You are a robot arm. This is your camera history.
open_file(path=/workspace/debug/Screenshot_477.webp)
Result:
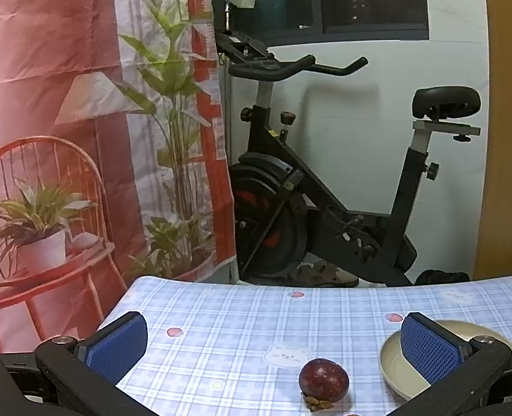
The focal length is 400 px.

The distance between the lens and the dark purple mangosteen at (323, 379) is 41.1 cm.
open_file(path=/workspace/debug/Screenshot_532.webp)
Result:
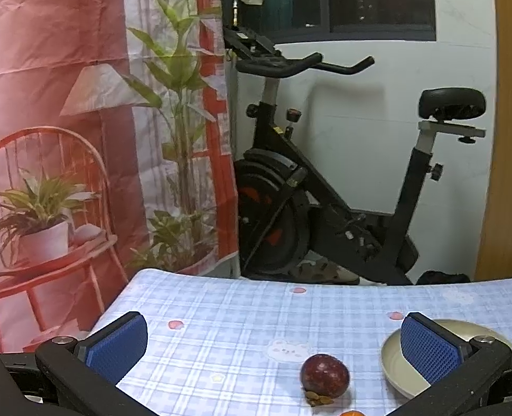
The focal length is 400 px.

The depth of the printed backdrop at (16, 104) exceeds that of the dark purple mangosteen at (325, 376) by 35.6 cm.
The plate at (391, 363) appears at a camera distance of 47.0 cm.
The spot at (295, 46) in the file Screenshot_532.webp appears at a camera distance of 152.8 cm.
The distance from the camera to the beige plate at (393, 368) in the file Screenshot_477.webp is 46.4 cm.
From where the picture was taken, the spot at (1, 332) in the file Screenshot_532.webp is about 80.4 cm away.
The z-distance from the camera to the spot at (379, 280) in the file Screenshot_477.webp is 129.9 cm.
